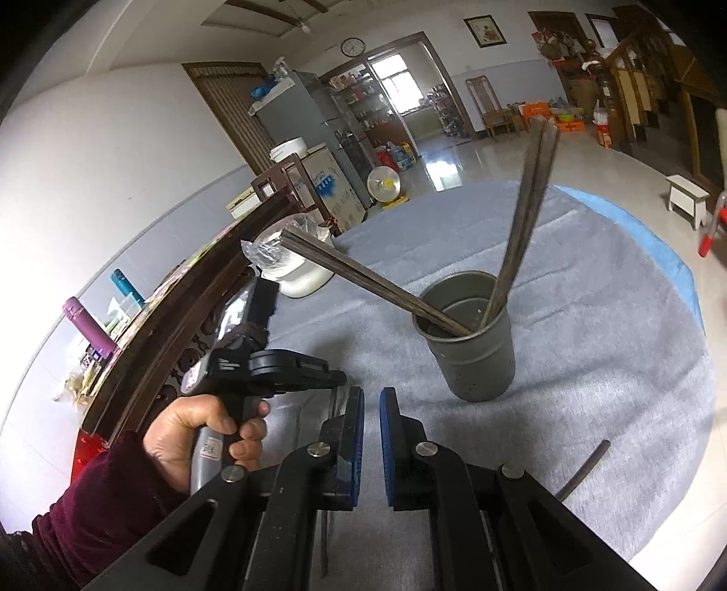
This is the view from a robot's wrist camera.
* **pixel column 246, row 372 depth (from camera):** 0.18 meters
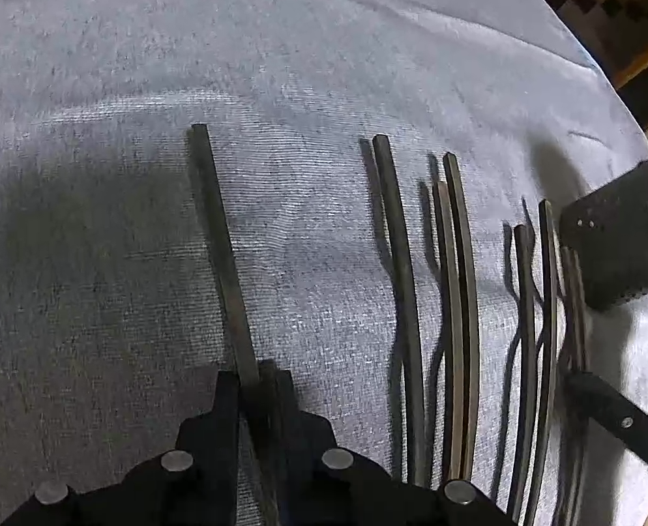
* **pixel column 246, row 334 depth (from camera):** 0.12 meters
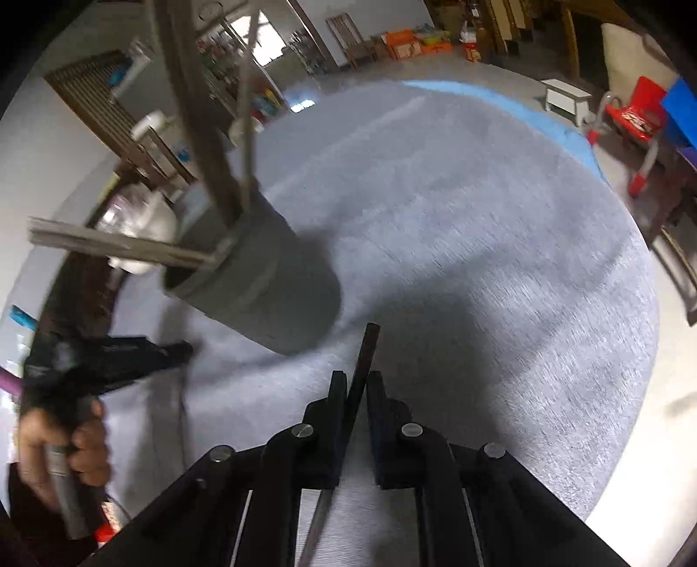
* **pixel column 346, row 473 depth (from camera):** 0.14 meters
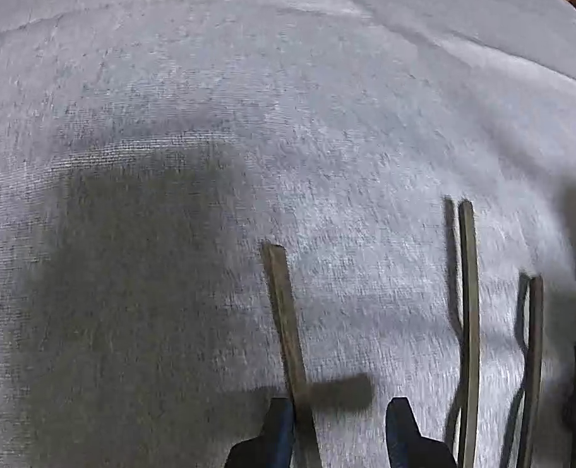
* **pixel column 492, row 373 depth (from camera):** 0.15 meters
